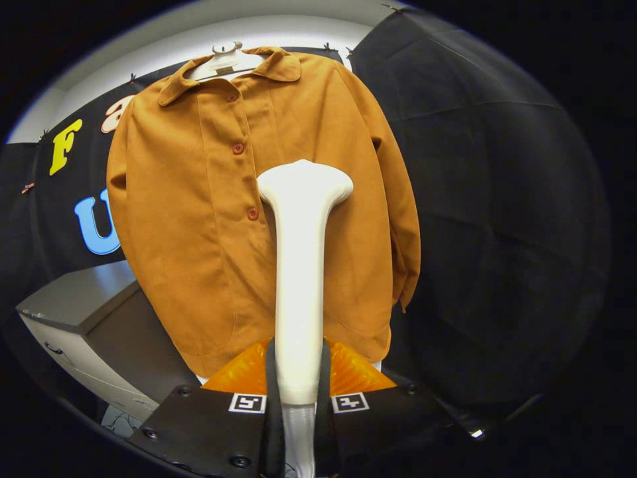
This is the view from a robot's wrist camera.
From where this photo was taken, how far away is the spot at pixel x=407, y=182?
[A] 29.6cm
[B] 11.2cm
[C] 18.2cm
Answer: [A]
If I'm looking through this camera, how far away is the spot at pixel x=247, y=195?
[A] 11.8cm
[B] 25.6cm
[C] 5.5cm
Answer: [B]
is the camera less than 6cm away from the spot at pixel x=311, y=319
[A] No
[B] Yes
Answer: [A]
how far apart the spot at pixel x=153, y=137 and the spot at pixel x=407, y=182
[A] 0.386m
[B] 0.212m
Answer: [A]
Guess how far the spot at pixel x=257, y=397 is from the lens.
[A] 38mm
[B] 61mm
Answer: [B]
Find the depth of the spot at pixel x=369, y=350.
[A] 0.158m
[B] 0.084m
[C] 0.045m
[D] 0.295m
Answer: [D]
